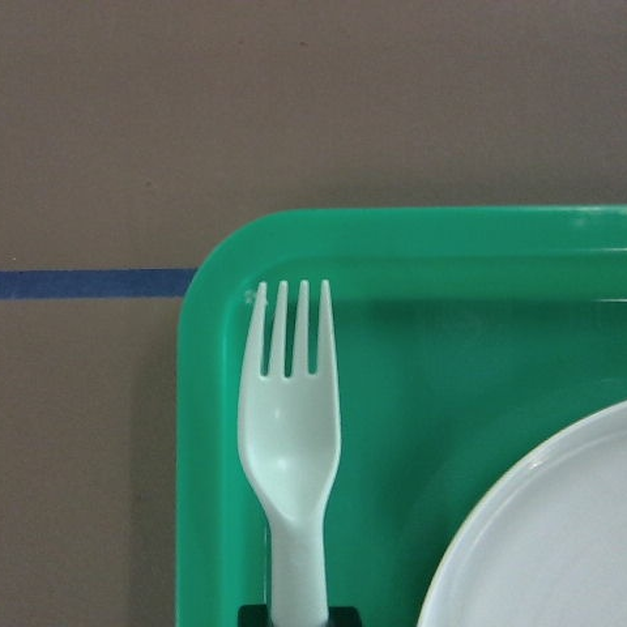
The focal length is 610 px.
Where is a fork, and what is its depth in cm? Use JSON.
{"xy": [289, 412], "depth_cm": 15.9}
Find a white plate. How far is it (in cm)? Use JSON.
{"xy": [567, 542], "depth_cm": 19.0}
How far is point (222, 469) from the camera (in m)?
0.172
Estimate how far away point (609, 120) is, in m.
0.205
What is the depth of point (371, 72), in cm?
20.8
